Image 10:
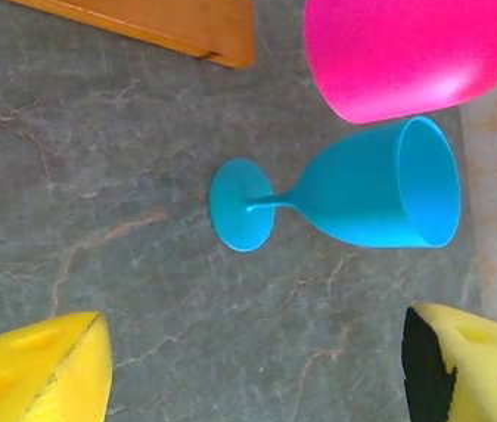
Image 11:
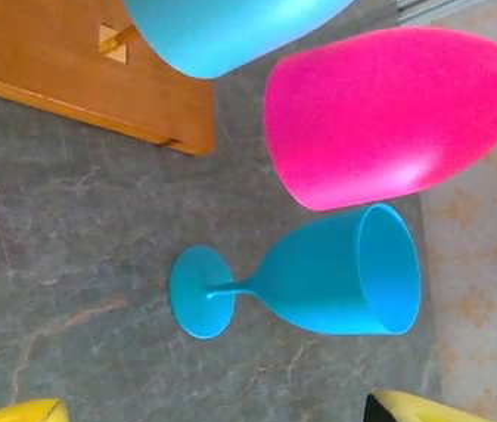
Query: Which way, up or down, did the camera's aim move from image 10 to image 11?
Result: up
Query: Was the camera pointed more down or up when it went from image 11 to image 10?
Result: down
